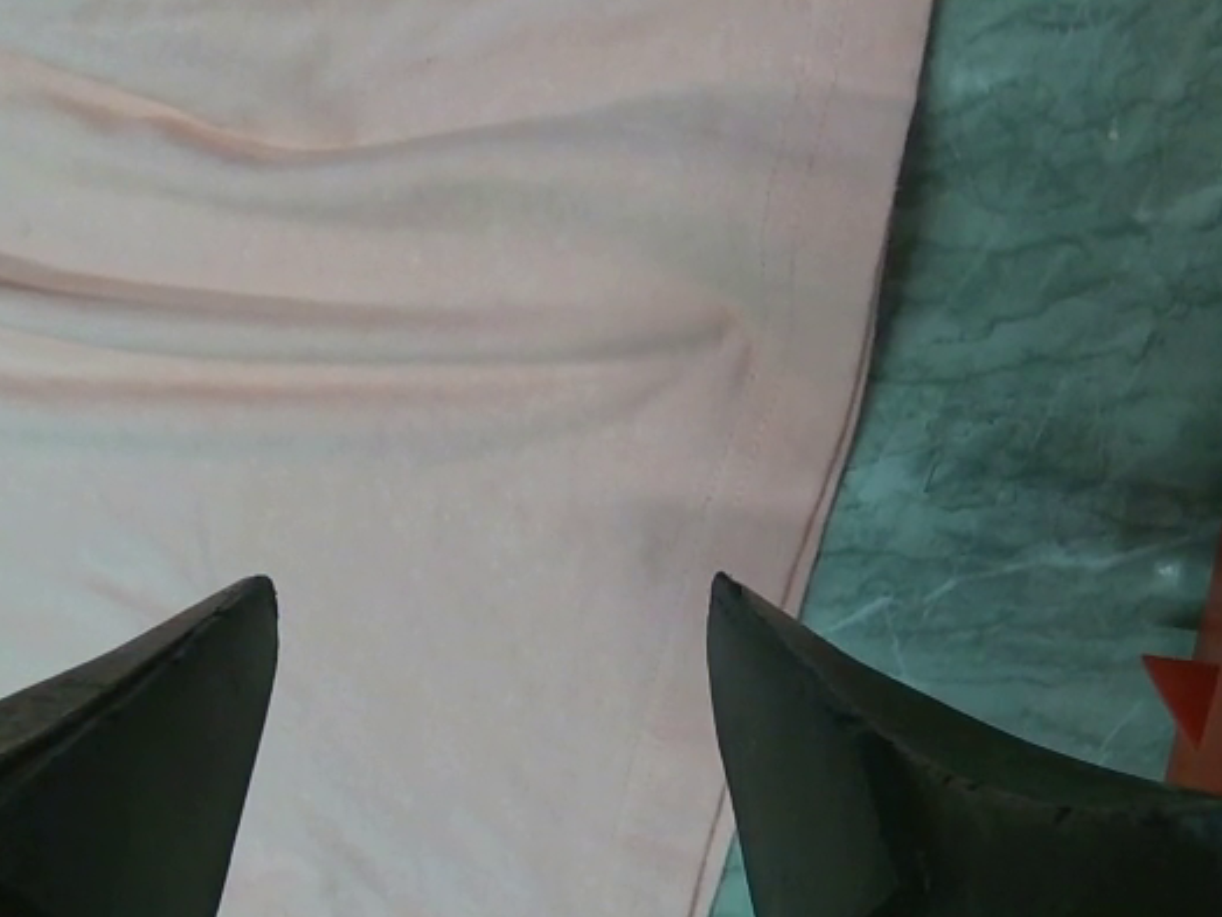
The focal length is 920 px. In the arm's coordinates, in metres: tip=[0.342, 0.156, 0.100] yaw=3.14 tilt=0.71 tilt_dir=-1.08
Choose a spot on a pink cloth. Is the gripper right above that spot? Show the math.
Pink cloth: pixel (416, 276)
Where the gripper would land: (636, 477)
Error right in the image ≈ -0.059 m
Error up in the image ≈ 0.048 m
Image right, in the arm's axes = (cos(yaw), sin(yaw)) = (cos(3.14), sin(3.14)) = (-1.000, 0.002)
Image up, in the arm's axes = (-sin(yaw), cos(yaw)) = (-0.002, -1.000)
Move = error right × image right + error up × image up = -0.059 × (-1.000, 0.002) + 0.048 × (-0.002, -1.000) = (0.059, -0.048) m
New position = tip + move = (0.342, 0.156) + (0.059, -0.048) = (0.401, 0.108) m
Length of the move = √(0.059² + (-0.048)²) = 0.076 m
Lined up (within 0.02 m)? 0.076 ≥ 0.02, so no
